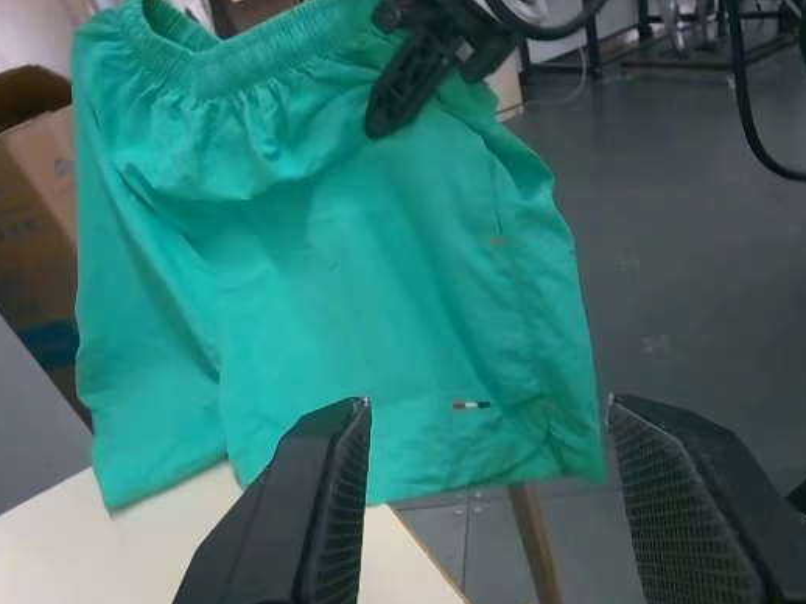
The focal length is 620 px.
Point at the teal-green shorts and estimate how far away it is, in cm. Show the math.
Pixel: (282, 265)
Edges: (80, 257), (568, 234)
Span in the image = √((568 − 80)² + (257 − 234)²) = 489 px
Physical span ≈ 29.6 cm
Distance = focal length × physical span / span in the image = 620 × 29.6 / 489 = 37.5 cm
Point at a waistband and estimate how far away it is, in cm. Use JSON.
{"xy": [203, 64], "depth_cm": 33.2}
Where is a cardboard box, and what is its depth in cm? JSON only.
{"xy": [10, 203], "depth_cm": 97.9}
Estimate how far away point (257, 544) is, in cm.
6.6
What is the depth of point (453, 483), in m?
0.359
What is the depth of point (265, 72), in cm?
33.2
